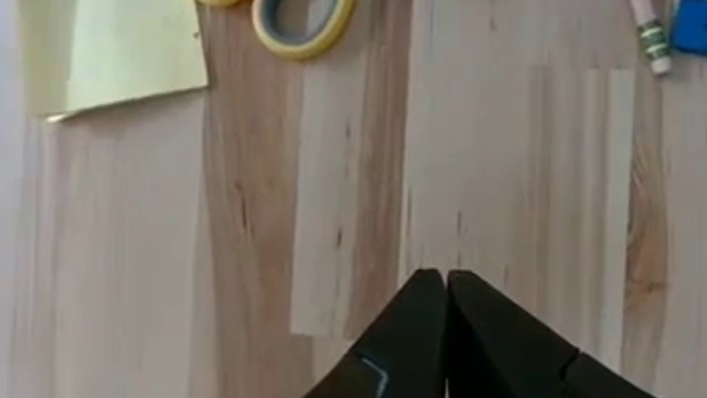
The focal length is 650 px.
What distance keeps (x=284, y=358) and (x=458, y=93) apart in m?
0.130

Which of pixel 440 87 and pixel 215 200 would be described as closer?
pixel 440 87

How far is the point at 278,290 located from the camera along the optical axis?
27.3cm

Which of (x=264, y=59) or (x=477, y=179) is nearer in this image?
(x=477, y=179)

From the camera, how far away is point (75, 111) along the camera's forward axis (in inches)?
11.32

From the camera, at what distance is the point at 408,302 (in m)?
0.090

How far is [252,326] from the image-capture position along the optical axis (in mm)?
275

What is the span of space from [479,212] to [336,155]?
62 millimetres

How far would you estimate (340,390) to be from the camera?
0.066 metres

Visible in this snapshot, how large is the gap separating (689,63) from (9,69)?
0.291 metres

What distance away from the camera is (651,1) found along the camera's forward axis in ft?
0.782

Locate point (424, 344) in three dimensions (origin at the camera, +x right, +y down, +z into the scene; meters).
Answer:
(0.008, 0.017, 0.076)

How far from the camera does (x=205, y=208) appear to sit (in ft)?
0.920

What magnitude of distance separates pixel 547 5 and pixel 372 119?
0.269 ft

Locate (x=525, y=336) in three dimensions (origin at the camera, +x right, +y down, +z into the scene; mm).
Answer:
(21, 17, 78)

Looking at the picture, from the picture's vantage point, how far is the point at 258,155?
27.5cm

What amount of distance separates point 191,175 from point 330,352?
95mm

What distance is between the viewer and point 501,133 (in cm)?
25.2

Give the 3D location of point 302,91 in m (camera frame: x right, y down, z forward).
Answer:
(-0.021, -0.045, 0.271)

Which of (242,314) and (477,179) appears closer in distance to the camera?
(477,179)

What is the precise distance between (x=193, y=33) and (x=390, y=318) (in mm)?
226
